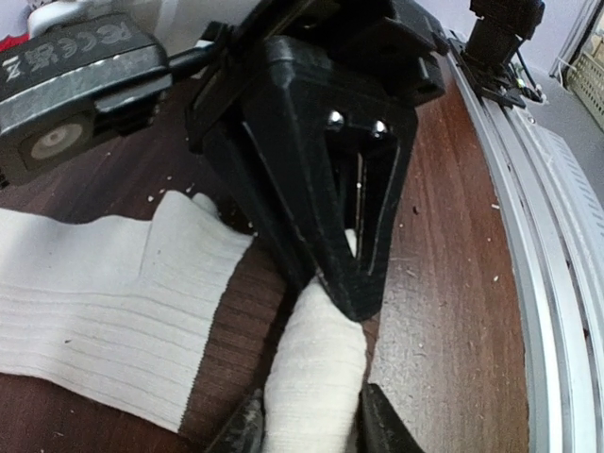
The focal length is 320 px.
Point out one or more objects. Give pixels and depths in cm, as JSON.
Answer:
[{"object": "table", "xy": [453, 311], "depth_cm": 13.3}, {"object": "cream-and-brown sock", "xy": [104, 293], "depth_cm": 11.1}]

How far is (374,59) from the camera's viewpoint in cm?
8.6

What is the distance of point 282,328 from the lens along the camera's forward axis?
119 millimetres

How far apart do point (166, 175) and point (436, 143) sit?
0.18 m

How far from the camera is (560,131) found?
28.4 cm

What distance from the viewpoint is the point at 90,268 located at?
116 mm

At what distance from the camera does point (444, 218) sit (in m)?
0.17

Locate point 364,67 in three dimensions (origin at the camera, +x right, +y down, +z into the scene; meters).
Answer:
(0.017, -0.053, 0.090)

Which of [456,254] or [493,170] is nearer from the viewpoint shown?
[456,254]

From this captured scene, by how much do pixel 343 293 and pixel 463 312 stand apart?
0.07m

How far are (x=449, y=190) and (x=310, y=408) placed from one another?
0.514 ft

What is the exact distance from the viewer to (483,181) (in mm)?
195

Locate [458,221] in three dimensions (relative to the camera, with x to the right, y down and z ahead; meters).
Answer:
(0.084, -0.008, 0.168)

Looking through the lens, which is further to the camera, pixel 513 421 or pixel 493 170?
pixel 493 170

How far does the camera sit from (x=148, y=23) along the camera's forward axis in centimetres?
6.3

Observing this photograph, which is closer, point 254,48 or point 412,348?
point 254,48

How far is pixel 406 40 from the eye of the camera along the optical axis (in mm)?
77

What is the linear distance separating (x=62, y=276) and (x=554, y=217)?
0.30 meters
